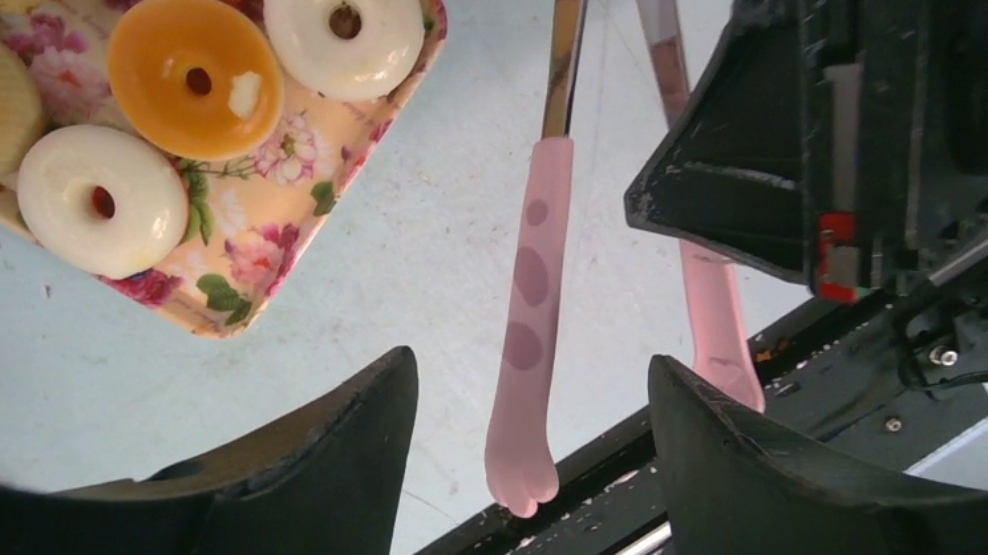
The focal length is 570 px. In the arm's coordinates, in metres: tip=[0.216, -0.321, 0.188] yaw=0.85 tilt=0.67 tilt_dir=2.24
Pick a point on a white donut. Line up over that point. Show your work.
White donut: at (88, 157)
Going straight down, the gripper lands at: (526, 365)
Gap right in the picture ≈ -0.178 m
Gap up in the picture ≈ 0.055 m
Picture right, in the arm's axes = (cos(yaw), sin(yaw)) = (cos(0.85), sin(0.85)) = (0.660, 0.751)
Picture up, in the arm's axes = (-sin(yaw), cos(yaw)) = (-0.751, 0.660)
Move = gap right × picture right + gap up × picture up = -0.178 × (0.660, 0.751) + 0.055 × (-0.751, 0.660) = (-0.159, -0.097) m
Target = tip + move = (0.216, -0.321) + (-0.159, -0.097) = (0.057, -0.418) m
Length of the move = √((-0.159)² + (-0.097)²) = 0.186 m
Already lined up (within 0.02 m)? 0.186 ≥ 0.02, so no
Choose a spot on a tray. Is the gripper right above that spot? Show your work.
Tray: at (264, 197)
Going straight down, the gripper lands at: (526, 365)
Gap right in the picture ≈ -0.115 m
Gap up in the picture ≈ 0.036 m
Picture right, in the arm's axes = (cos(yaw), sin(yaw)) = (cos(0.85), sin(0.85)) = (0.660, 0.751)
Picture up, in the arm's axes = (-sin(yaw), cos(yaw)) = (-0.751, 0.660)
Move = gap right × picture right + gap up × picture up = -0.115 × (0.660, 0.751) + 0.036 × (-0.751, 0.660) = (-0.103, -0.063) m
Target = tip + move = (0.216, -0.321) + (-0.103, -0.063) = (0.113, -0.384) m
Length of the move = √((-0.103)² + (-0.063)²) = 0.121 m
Lined up (within 0.02 m)? 0.121 ≥ 0.02, so no
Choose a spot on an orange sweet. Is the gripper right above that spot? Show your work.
Orange sweet: at (190, 55)
Going straight down, the gripper lands at: (526, 365)
Gap right in the picture ≈ -0.129 m
Gap up in the picture ≈ 0.098 m
Picture right, in the arm's axes = (cos(yaw), sin(yaw)) = (cos(0.85), sin(0.85)) = (0.660, 0.751)
Picture up, in the arm's axes = (-sin(yaw), cos(yaw)) = (-0.751, 0.660)
Move = gap right × picture right + gap up × picture up = -0.129 × (0.660, 0.751) + 0.098 × (-0.751, 0.660) = (-0.159, -0.032) m
Target = tip + move = (0.216, -0.321) + (-0.159, -0.032) = (0.057, -0.353) m
Length of the move = √((-0.159)² + (-0.032)²) = 0.162 m
Lined up (within 0.02 m)? 0.162 ≥ 0.02, so no
